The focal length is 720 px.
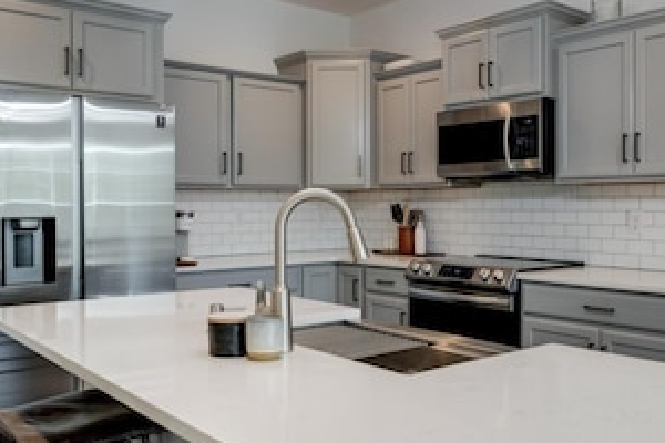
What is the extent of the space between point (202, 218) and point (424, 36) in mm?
1987

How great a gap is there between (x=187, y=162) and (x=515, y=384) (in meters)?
3.38

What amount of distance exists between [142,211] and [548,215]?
2308 mm

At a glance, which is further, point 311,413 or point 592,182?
point 592,182

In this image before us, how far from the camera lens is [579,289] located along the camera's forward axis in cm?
333

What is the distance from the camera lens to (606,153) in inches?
141

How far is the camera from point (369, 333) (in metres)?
2.15

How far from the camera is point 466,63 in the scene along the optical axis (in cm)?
415

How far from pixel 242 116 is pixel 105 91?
40.8 inches

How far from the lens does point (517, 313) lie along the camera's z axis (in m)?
3.59

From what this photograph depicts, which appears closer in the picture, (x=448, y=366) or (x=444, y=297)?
(x=448, y=366)

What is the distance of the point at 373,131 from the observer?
4938 millimetres

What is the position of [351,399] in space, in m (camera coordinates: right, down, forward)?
(0.04, 0.33, 1.37)

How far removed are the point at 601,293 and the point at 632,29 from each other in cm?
130

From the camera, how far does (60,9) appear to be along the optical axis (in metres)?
3.78

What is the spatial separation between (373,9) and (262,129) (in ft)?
4.61

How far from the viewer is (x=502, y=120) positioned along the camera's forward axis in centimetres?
392

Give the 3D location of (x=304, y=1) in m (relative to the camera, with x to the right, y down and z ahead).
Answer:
(-0.20, -1.63, 5.31)

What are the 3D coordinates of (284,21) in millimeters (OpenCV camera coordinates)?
(-344, -1485, 5326)

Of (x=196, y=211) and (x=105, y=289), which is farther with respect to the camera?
(x=196, y=211)

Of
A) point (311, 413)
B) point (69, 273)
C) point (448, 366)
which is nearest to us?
point (311, 413)

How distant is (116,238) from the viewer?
376cm

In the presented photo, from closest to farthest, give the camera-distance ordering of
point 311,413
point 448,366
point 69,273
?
point 311,413
point 448,366
point 69,273
